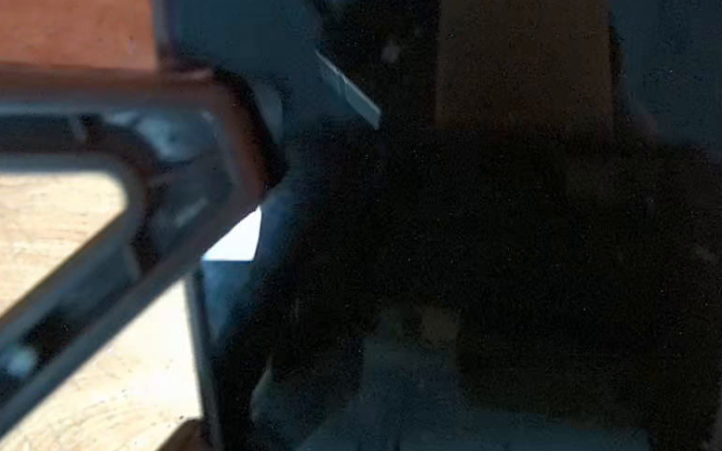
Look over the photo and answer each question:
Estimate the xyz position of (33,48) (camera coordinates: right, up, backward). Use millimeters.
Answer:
(-83, 44, -170)

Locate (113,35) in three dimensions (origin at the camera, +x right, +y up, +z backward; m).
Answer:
(-0.061, 0.045, -0.162)

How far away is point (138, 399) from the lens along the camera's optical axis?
0.649ft

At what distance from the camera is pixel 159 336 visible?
0.19 m

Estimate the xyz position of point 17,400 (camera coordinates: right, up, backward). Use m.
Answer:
(-0.039, -0.018, -0.085)

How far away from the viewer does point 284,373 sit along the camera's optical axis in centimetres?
9.7

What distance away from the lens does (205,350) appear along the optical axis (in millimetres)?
100

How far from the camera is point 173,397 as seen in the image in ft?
0.64

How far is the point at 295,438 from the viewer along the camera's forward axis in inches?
3.92

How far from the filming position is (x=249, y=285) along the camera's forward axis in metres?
0.09

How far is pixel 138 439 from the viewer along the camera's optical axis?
0.665ft

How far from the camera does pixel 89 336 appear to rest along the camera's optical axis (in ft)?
0.28
